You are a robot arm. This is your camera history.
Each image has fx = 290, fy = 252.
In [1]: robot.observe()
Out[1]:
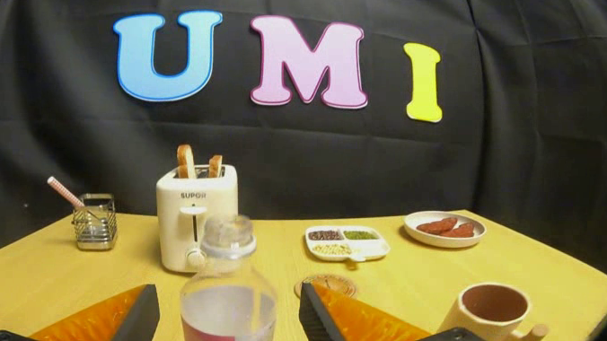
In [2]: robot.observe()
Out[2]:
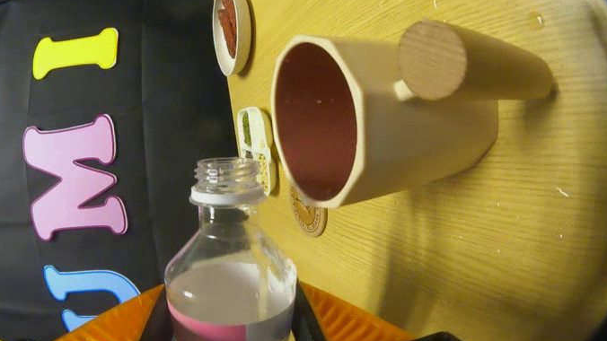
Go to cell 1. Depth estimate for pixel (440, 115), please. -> about 94.2 centimeters
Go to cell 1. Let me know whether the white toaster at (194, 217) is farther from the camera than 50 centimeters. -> no
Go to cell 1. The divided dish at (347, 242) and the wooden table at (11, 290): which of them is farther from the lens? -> the divided dish
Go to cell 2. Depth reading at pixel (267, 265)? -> about 11.5 centimeters
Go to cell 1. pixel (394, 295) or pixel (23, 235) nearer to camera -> pixel (394, 295)
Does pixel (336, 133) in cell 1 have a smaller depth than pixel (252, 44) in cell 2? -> no
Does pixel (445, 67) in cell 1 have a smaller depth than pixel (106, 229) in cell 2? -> no
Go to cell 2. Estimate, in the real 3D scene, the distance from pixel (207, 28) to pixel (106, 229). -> about 72.8 centimeters
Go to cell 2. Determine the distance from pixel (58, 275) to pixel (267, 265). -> about 81.5 centimeters
